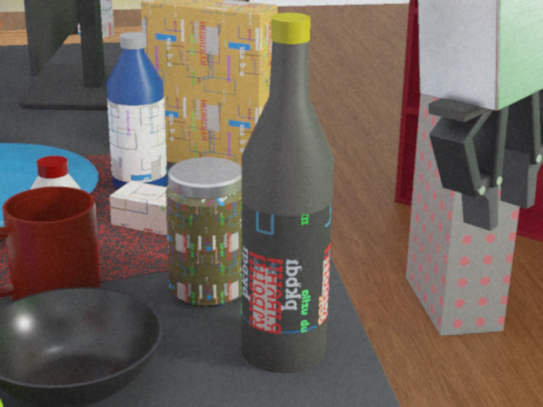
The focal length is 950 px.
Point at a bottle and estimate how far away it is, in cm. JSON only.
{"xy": [286, 215], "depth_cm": 76.0}
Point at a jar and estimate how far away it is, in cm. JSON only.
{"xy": [204, 231], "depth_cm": 88.1}
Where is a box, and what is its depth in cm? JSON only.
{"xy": [209, 72], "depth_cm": 118.9}
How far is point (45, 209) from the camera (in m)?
0.93
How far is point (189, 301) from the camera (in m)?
0.92
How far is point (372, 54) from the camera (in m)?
4.63
